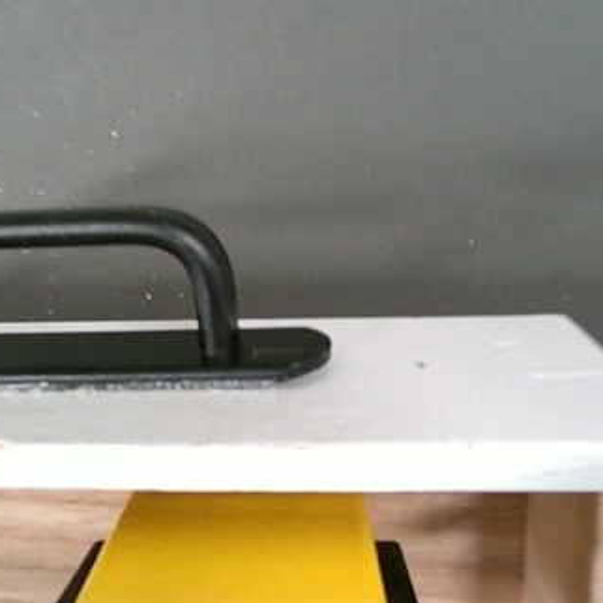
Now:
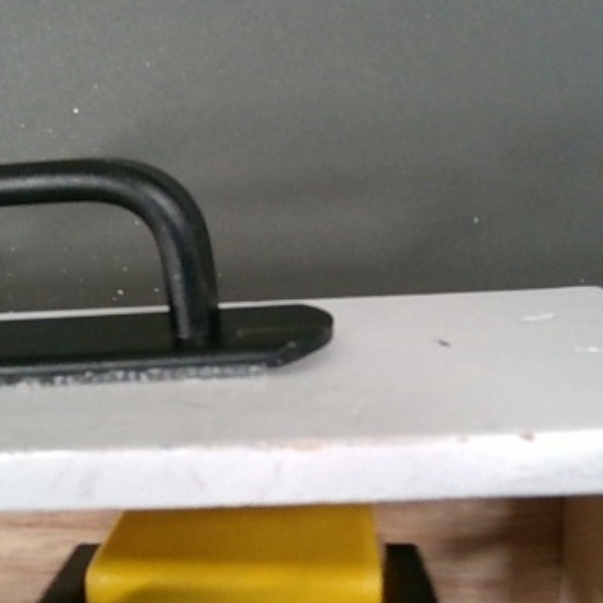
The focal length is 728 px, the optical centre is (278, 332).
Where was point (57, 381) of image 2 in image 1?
[109, 387]
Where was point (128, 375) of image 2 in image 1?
[165, 385]
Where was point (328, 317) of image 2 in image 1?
[327, 340]
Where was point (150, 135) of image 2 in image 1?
[180, 158]
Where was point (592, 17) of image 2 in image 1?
[582, 63]
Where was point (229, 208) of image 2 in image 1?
[248, 225]
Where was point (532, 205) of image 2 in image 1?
[523, 229]
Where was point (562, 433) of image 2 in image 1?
[498, 444]
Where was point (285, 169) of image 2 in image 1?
[300, 191]
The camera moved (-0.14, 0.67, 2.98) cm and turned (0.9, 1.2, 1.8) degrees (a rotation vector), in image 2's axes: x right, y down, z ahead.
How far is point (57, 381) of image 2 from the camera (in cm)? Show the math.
Same point in image 1: (109, 387)
Lens distortion: small
Corrected for the turn = (109, 387) rotated by (-0.9, -1.2, -1.8) degrees = (95, 404)
Shift in x = 95 − 57 = 38 px
Pixels from centre = 95 − 278 = -183 px
Depth = (focal length × move right − pixels from centre × move ahead) / shift = (728 × (-0.14) − (-183) × 2.98) / 38 = (-101.92 − (-545.34)) / 38 = 443.42 / 38 = 11.7 cm
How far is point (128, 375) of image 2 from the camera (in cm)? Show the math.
Same point in image 1: (165, 385)
Lens distortion: small
Corrected for the turn = (165, 385) rotated by (-0.9, -1.2, -1.8) degrees = (151, 400)
Shift in y = 400 − 375 = 25 px
Pixels from centre = 400 − 332 = 68 px
Depth = (focal length × move down − pixels from centre × move ahead) / shift = (728 × 0.67 − 68 × 2.98) / 25 = (487.76 − 202.64) / 25 = 285.12 / 25 = 11.4 cm
